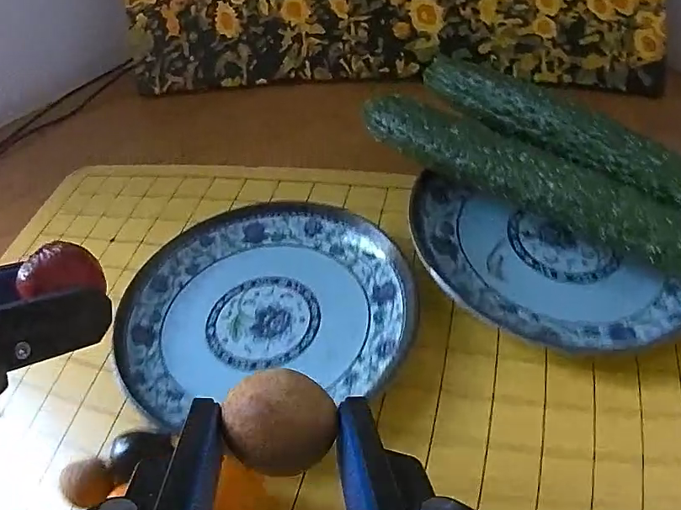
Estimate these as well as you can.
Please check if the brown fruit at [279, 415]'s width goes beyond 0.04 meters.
no

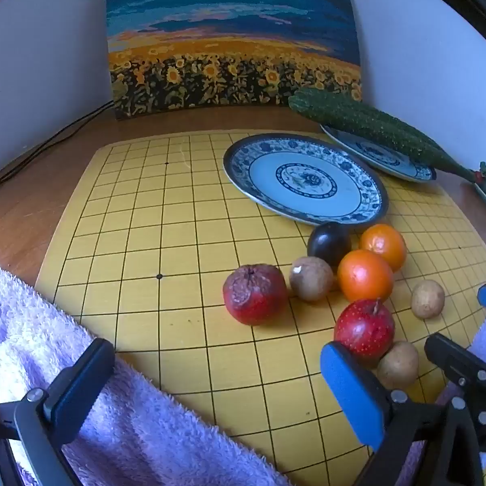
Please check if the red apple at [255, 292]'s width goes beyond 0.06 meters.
no

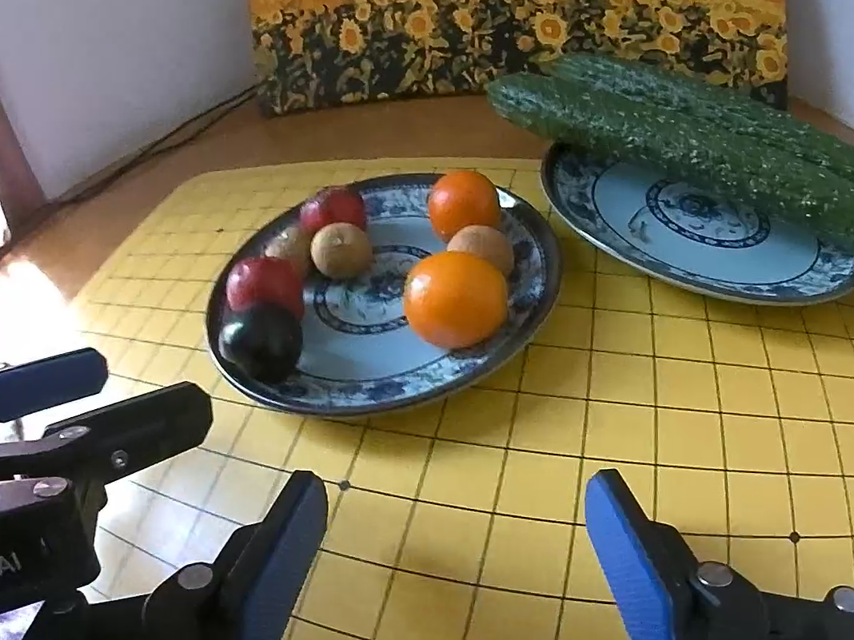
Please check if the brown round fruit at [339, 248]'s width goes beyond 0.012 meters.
yes

